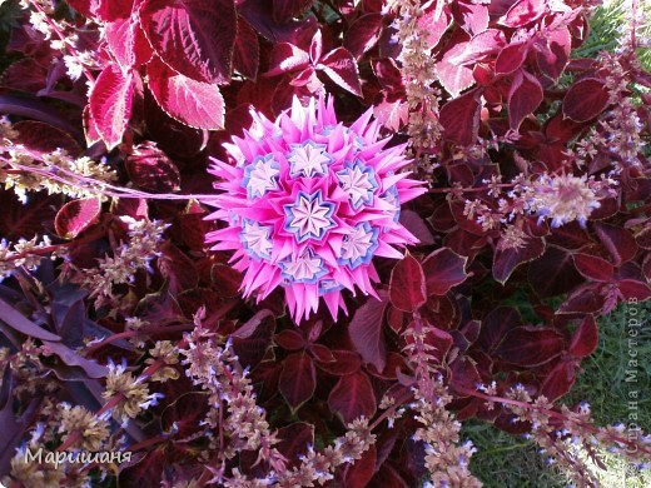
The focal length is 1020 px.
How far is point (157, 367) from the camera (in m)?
0.657
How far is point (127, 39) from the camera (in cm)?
69.3
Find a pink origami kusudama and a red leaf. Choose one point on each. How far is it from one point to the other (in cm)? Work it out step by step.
Pink origami kusudama: pixel (311, 205), depth ≈ 60.7 cm
Red leaf: pixel (112, 104), depth ≈ 71.8 cm
Gap in the image plane ≈ 16.1 cm
Depth gap = 71.8 - 60.7 = 11.1 cm
Distance = sqrt(gap in the image plane^2 + depth gap^2) = sqrt(16.1^2 + 11.1^2) = 19.6 cm
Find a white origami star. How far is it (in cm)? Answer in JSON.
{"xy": [309, 217], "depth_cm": 60.5}
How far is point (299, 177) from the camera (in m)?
0.614
